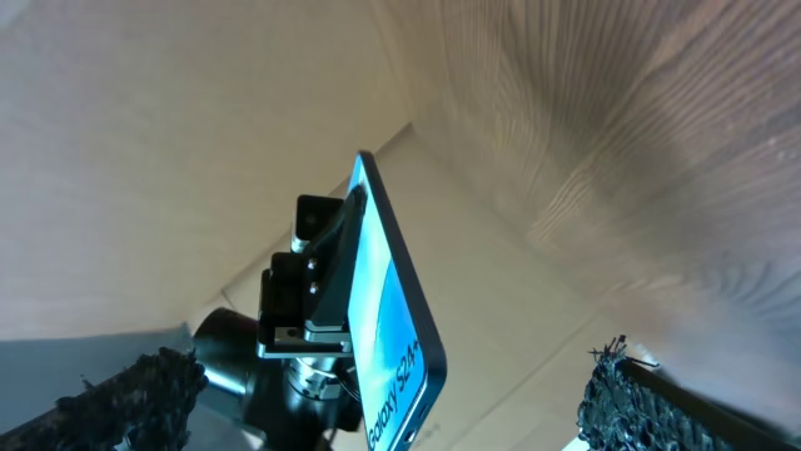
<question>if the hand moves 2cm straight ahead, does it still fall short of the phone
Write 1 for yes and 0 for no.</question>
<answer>1</answer>
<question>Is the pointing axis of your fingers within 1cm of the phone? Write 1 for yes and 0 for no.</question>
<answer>0</answer>
